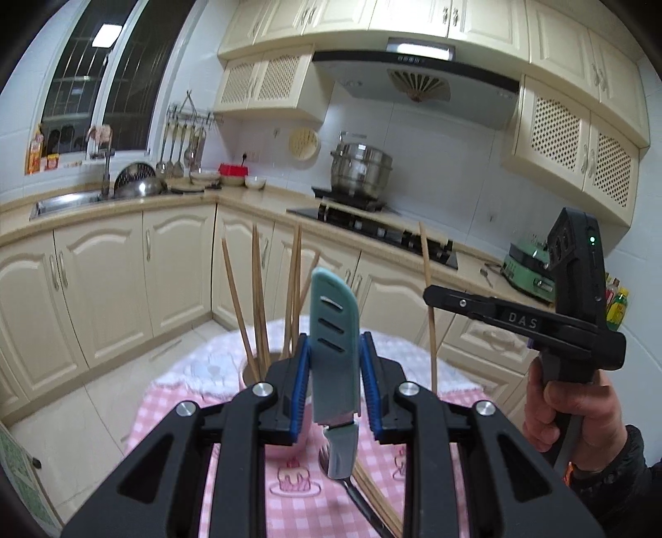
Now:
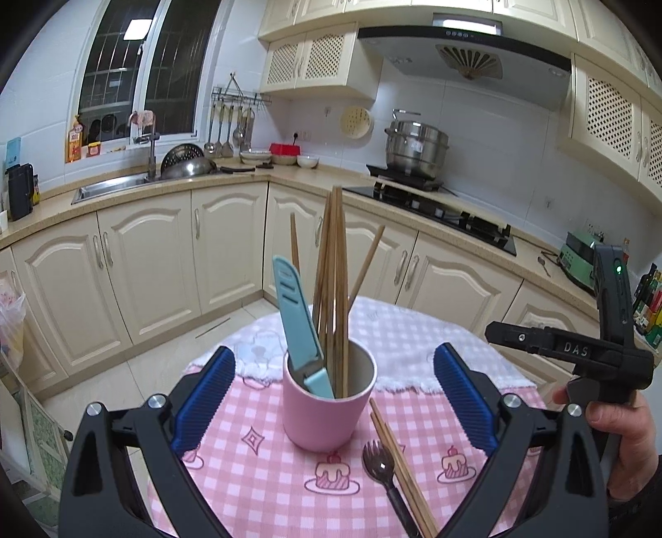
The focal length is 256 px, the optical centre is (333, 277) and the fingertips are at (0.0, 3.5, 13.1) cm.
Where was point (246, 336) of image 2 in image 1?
[201, 356]
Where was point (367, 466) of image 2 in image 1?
[324, 468]
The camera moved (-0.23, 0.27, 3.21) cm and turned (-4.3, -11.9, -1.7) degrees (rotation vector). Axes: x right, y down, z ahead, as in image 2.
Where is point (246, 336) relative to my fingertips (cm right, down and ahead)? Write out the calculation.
In image 1: (201, 356)
Lens distortion: too large to triangulate
Depth by eye ≈ 35.3 cm
Right of the camera ≈ -12.8 cm
Down from the camera ≈ 8.7 cm
Offset = (right, down, depth) - fingertips = (-12.8, 8.7, 35.3) - (0.0, 3.5, 13.1) = (-12.8, 5.2, 22.2) cm
Between the fingers? no
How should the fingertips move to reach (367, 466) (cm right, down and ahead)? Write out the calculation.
In image 1: (324, 468)
Lens distortion: too large to triangulate
Depth by eye ≈ 20.9 cm
Right of the camera ≈ 3.5 cm
Down from the camera ≈ 19.5 cm
Offset = (right, down, depth) - fingertips = (3.5, 19.5, 20.9) - (0.0, 3.5, 13.1) = (3.5, 16.0, 7.8) cm
Between the fingers? no
